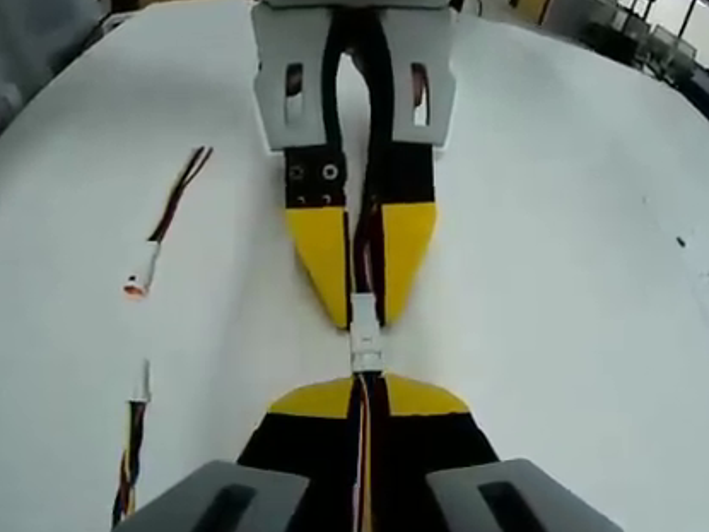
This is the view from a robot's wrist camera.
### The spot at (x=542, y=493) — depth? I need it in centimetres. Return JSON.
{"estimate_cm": 5.1}

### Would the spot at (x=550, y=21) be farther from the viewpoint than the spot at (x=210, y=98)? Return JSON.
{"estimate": true}

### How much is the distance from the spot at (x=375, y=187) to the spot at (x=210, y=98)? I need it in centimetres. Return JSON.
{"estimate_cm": 18.3}

